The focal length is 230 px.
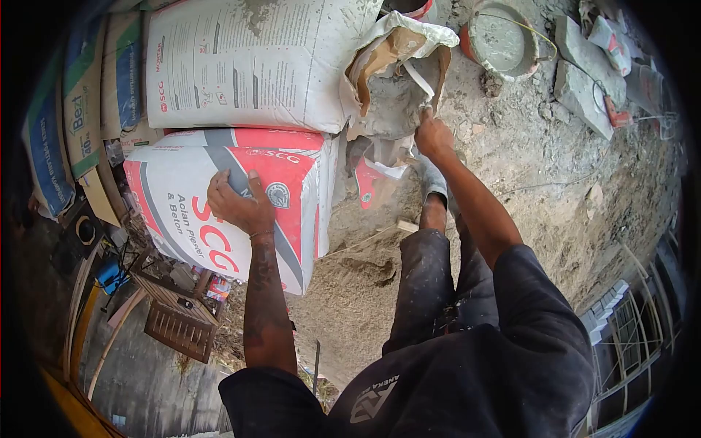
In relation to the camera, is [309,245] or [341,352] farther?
[341,352]

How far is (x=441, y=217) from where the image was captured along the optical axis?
691 millimetres

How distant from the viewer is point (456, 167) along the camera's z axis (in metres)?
0.354

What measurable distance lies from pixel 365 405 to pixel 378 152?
24.00 inches

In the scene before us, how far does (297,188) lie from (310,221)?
0.284ft

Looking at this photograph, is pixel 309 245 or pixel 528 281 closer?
pixel 528 281

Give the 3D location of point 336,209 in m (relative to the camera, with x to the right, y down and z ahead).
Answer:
(-0.079, -0.079, 1.060)

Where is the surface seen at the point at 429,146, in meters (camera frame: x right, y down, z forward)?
(0.144, -0.151, 0.390)

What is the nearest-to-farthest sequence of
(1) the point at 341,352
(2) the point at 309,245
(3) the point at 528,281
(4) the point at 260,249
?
1. (3) the point at 528,281
2. (4) the point at 260,249
3. (2) the point at 309,245
4. (1) the point at 341,352

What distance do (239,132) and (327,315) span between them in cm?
110.8

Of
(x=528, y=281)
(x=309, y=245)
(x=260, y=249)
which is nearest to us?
(x=528, y=281)

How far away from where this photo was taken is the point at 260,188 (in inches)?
12.91

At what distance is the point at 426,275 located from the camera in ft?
1.827

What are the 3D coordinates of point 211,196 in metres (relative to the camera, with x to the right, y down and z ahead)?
(-0.248, -0.051, 0.334)

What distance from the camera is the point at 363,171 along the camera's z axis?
0.677m

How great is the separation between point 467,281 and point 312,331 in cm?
125.9

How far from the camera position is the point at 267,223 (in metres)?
0.356

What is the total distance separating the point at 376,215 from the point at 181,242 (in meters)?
0.813

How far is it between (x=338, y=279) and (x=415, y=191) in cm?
59.3

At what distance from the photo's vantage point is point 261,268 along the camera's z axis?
32.3 cm

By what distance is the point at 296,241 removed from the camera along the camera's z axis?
42.9 cm

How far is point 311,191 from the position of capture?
1.298 ft

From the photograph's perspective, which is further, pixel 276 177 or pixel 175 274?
pixel 175 274
